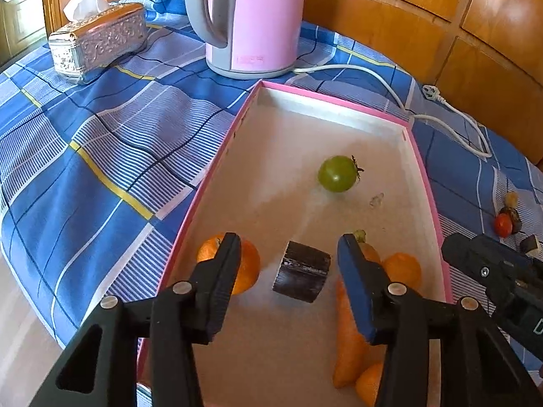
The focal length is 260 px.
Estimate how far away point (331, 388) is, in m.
0.11
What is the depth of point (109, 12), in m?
0.28
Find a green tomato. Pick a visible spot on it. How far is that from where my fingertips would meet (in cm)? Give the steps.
Where the fingertips would meet: pixel (287, 238), depth: about 13.1 cm
Green tomato: pixel (339, 172), depth: about 20.1 cm
Forward = object depth - fingertip depth = 20.1 - 13.1 = 7.0 cm
Right of the fingertips: about 4.1 cm
Down from the fingertips: about -3.5 cm
Straight-line distance = sqrt(forward^2 + right^2 + down^2) = sqrt(7.0^2 + 4.1^2 + (-3.5)^2) = 8.8 cm
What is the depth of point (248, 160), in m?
0.23
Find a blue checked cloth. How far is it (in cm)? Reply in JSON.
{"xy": [87, 177], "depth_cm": 17.9}
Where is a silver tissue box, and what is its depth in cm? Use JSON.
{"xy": [98, 38], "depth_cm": 27.7}
